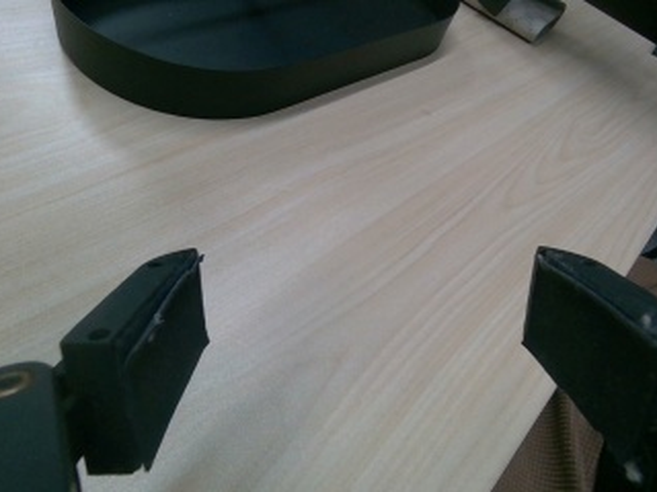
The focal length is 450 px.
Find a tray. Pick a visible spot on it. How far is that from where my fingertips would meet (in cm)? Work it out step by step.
Where the fingertips would meet: at (360, 275), depth: about 11.4 cm
Tray: at (239, 56), depth: about 26.9 cm
Forward = object depth - fingertip depth = 26.9 - 11.4 = 15.5 cm
Right of the fingertips: about -6.0 cm
Down from the fingertips: about -12.3 cm
Distance = sqrt(forward^2 + right^2 + down^2) = sqrt(15.5^2 + (-6.0)^2 + (-12.3)^2) = 20.7 cm
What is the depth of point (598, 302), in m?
0.07
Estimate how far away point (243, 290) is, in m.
0.18
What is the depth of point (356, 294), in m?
0.19
